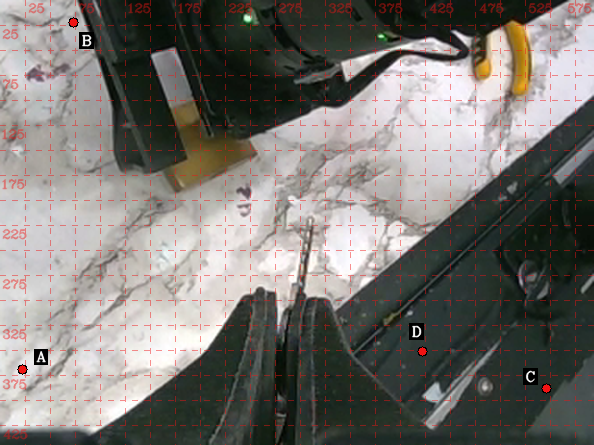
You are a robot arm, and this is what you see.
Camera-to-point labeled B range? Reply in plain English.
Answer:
41.0 cm from the camera.
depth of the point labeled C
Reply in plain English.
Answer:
It's 50.3 cm away.
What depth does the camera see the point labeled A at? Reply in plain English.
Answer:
34.3 cm.
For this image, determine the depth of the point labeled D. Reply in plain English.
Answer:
It's about 46.4 cm away.
